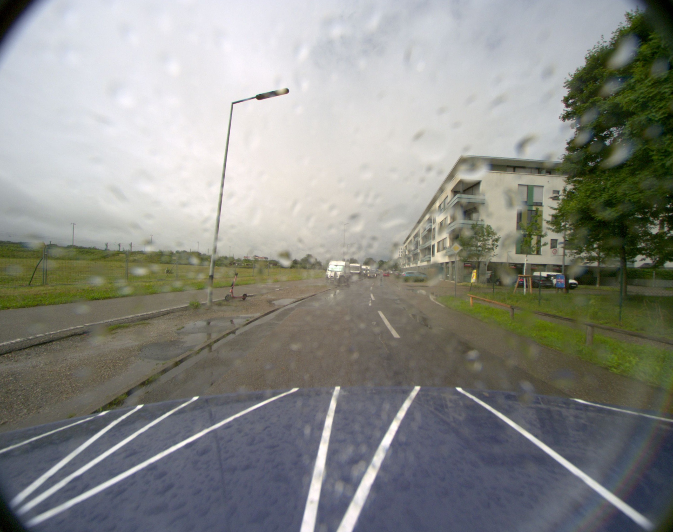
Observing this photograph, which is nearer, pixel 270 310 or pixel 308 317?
pixel 308 317

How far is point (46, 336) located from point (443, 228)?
45.2 metres

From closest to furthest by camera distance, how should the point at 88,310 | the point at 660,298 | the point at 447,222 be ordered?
the point at 88,310 → the point at 660,298 → the point at 447,222

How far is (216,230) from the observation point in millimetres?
8825

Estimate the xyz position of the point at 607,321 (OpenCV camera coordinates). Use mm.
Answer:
(9359, 1840, 8204)

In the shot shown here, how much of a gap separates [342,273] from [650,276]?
4749 centimetres

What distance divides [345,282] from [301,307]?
656 inches

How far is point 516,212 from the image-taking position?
3341cm

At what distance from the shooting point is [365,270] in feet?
189

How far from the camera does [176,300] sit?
31.5ft

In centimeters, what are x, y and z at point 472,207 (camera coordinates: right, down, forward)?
(1969, -892, 3448)

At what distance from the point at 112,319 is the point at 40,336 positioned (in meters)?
1.49

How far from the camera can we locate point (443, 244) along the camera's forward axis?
4166 cm

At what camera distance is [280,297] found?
12.8 m

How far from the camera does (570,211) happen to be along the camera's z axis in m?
11.7

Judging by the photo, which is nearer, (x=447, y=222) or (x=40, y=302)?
(x=40, y=302)

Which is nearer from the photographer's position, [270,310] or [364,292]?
[270,310]

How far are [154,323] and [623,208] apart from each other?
1745 centimetres

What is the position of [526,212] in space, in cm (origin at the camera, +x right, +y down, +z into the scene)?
(2676, -799, 3354)

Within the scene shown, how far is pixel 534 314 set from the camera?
9476 millimetres

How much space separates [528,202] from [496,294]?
2662cm

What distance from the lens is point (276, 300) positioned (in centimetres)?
1171

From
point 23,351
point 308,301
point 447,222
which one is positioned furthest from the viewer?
point 447,222
